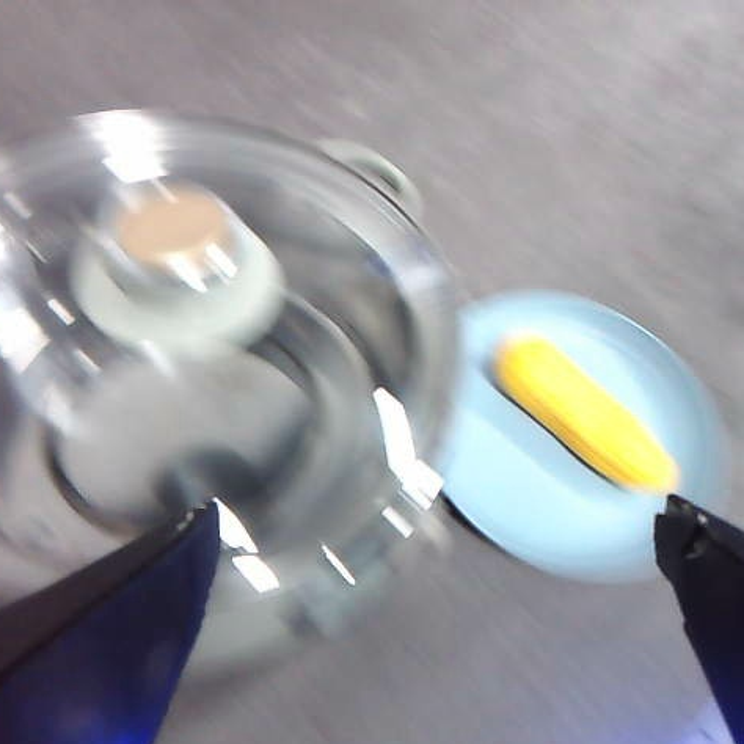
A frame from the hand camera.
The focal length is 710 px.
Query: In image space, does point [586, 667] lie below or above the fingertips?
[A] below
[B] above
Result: A
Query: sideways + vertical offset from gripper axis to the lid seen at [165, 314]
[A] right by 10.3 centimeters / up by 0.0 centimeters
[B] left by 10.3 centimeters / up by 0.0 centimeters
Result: B
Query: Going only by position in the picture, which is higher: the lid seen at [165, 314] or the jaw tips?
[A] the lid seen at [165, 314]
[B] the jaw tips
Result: A
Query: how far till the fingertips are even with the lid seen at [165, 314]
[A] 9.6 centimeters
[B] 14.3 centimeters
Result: B
